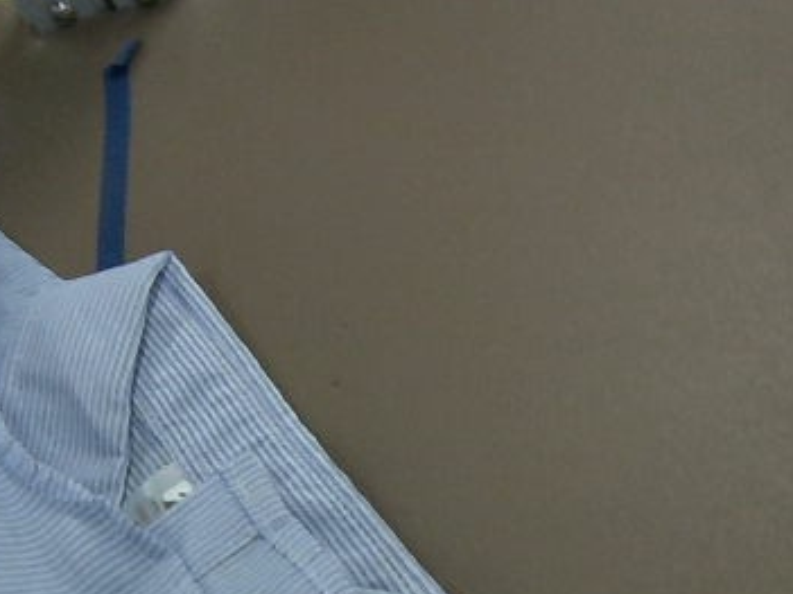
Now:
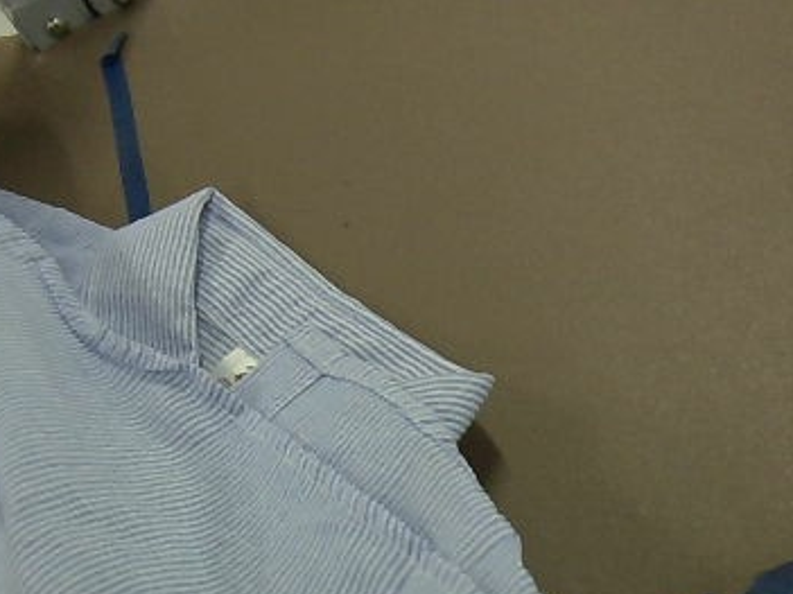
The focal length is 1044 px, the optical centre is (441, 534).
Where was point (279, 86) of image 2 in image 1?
[297, 164]
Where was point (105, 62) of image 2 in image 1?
[109, 73]
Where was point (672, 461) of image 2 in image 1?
out of view
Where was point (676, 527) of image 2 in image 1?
out of view
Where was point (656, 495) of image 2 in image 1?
out of view
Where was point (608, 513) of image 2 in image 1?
out of view
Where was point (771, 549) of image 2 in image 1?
out of view
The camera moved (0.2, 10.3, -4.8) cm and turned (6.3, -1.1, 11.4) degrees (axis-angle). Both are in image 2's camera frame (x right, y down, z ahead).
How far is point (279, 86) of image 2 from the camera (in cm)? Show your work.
In image 1: (297, 164)
Lens distortion: small
Corrected for the turn = (297, 164) rotated by (-6.3, 1.1, -11.4) degrees = (265, 321)
Disparity in y = 321 − 86 = 235 px
Pixels from centre = 321 − 534 = -213 px
Depth = (focal length × move down − pixels from centre × move ahead) / disparity = (1044 × 10.3 − (-213) × (-4.8)) / 235 = (10753.2 − 1022.4) / 235 = 9730.8 / 235 = 41.4 cm
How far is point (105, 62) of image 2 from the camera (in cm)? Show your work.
In image 1: (109, 73)
Lens distortion: small
Corrected for the turn = (109, 73) rotated by (-6.3, 1.1, -11.4) degrees = (73, 274)
Disparity in y = 274 − 62 = 212 px
Pixels from centre = 274 − 534 = -260 px
Depth = (focal length × move down − pixels from centre × move ahead) / disparity = (1044 × 10.3 − (-260) × (-4.8)) / 212 = (10753.2 − 1248) / 212 = 9505.2 / 212 = 44.8 cm
